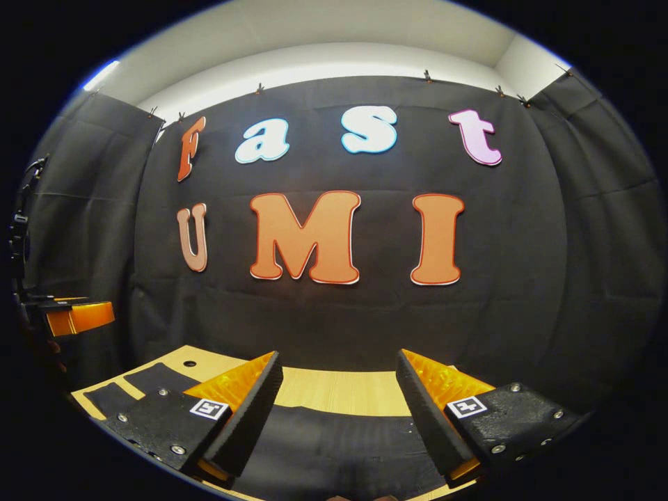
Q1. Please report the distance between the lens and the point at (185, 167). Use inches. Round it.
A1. Approximately 28 inches.

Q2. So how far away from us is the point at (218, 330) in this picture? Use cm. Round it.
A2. 72 centimeters, roughly.

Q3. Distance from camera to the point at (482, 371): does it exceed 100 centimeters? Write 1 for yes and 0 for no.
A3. 0

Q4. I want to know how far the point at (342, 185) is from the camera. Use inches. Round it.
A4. I'd say 24 inches.

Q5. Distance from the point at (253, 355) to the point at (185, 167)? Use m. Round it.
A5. The distance is about 0.89 meters.

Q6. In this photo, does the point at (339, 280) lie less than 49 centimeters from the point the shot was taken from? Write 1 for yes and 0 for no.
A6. 0

